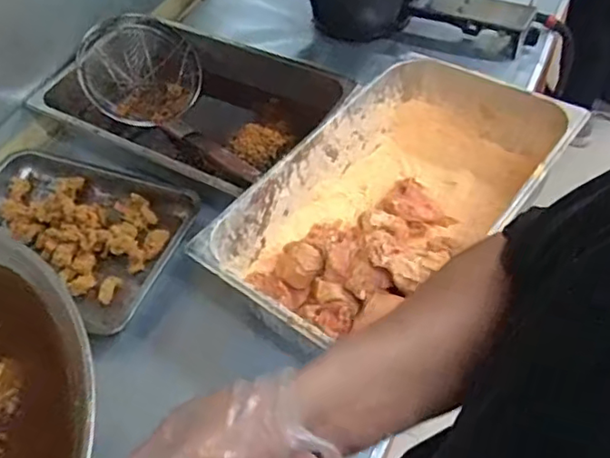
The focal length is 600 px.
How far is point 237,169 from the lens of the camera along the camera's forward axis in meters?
0.942

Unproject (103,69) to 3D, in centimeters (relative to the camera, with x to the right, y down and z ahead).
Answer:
(-38.6, -30.6, 114.9)

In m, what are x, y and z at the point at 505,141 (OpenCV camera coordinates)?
(0.330, -0.144, 0.986)

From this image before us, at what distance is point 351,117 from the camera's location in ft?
3.140

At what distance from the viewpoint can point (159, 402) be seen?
2.712 ft

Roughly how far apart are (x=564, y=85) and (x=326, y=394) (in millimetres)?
2018

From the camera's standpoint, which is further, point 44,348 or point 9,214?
point 9,214

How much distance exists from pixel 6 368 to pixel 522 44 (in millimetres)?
1085

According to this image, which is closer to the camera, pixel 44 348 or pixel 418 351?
pixel 418 351

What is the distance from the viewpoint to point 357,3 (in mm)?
1211

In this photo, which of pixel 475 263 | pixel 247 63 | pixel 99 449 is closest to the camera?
pixel 475 263

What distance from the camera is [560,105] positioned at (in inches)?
34.56

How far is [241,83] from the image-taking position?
1205 mm

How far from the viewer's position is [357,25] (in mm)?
1283

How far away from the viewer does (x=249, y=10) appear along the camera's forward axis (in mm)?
1422

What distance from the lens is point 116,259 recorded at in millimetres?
954

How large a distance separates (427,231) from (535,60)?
1.706 ft

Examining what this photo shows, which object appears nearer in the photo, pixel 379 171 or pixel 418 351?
pixel 418 351

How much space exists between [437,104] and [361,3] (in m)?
0.330

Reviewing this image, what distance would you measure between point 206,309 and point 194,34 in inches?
24.00

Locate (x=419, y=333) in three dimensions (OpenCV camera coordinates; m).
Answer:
(0.076, 0.069, 0.398)

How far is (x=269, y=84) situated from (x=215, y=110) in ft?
0.434

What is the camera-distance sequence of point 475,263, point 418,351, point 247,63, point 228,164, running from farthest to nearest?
point 247,63 > point 228,164 > point 475,263 > point 418,351
